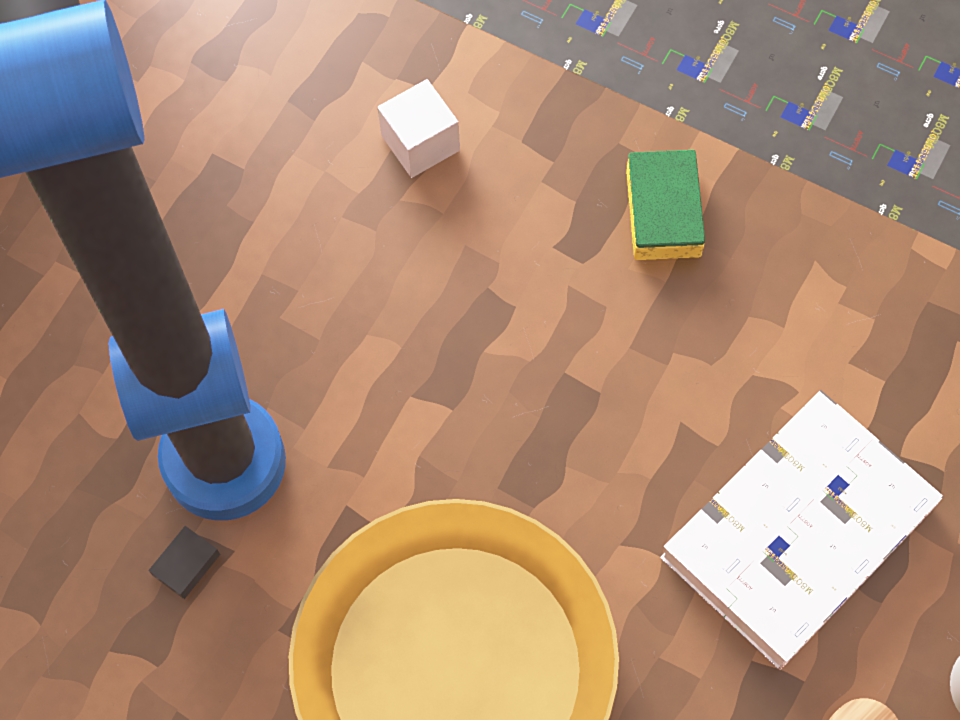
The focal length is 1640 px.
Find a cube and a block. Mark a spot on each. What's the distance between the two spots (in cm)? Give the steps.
Cube: at (419, 128), depth: about 135.4 cm
Block: at (184, 562), depth: about 125.3 cm
Offset in the image plane: about 38.7 cm
Depth offset = 135.4 - 125.3 = 10.1 cm
Total distance = sqrt(offset in the image plane^2 + depth offset^2) = sqrt(38.7^2 + 10.1^2) = 40.0 cm
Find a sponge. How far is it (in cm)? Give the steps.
Pixel: (665, 205)
Edge pixels: (661, 151), (670, 258)
Apparent size = sqrt((670 - 661)^2 + (258 - 151)^2) = 107 px
Physical size: about 9.1 cm
Distance = focal length * physical size / apparent size = 1640 * 9.1 / 107 = 139.5 cm
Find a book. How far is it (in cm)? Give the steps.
Pixel: (800, 528)
Edge pixels: (719, 611), (880, 442)
Apparent size = sqrt((880 - 719)^2 + (611 - 442)^2) = 233 px
Physical size: about 18.1 cm
Distance = focal length * physical size / apparent size = 1640 * 18.1 / 233 = 127.4 cm
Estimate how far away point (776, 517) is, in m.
1.241
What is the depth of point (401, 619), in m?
1.246
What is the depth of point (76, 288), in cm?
135.9
